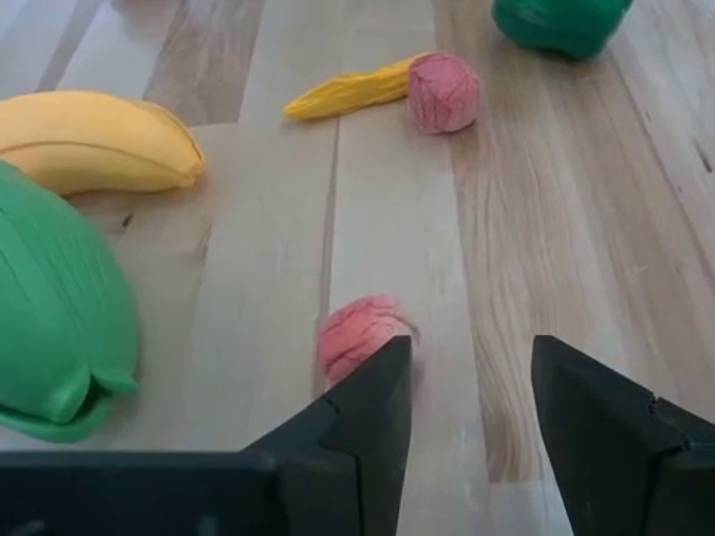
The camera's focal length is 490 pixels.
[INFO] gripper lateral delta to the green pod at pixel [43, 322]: left: 10.3cm
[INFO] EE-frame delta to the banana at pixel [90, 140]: left: 12.5cm; up: 4.0cm; forward: 7.0cm
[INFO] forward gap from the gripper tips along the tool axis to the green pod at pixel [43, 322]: 0.8cm
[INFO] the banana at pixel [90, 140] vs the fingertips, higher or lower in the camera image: higher
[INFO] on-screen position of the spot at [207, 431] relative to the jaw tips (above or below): below
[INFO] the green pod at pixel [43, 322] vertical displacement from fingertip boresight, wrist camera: up: 0.3cm
